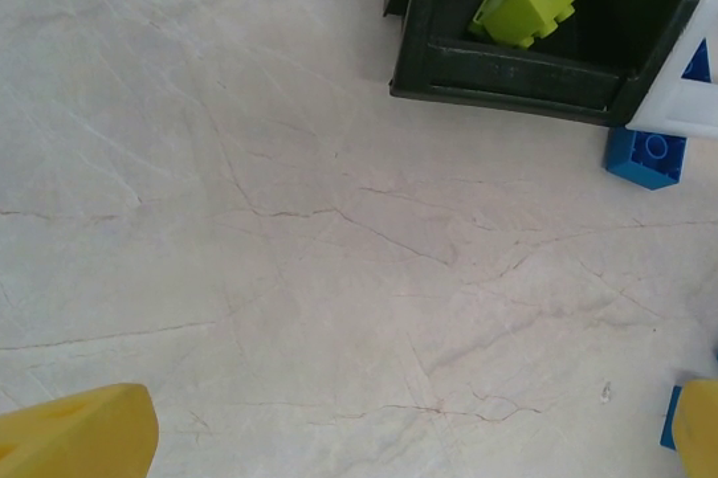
### If you extend the line from the green legos through the stray blue brick at pixel x=645, y=154 beyond the stray blue brick at pixel x=645, y=154, does it keep heading left or right horizontally?
right

### Suppose the robot spins its wrist half a turn around the camera's viewing axis. Would the green legos then appear right or left of the stray blue brick at pixel x=645, y=154?
right

### Suppose the image is mirrored top-to-bottom; is the green legos then positioned lower in it than the stray blue brick at pixel x=645, y=154?
yes

### If you slide a sheet of paper up over the printed photo from its bottom edge, which of the green legos or the stray blue brick at pixel x=645, y=154 gets hidden first?
the stray blue brick

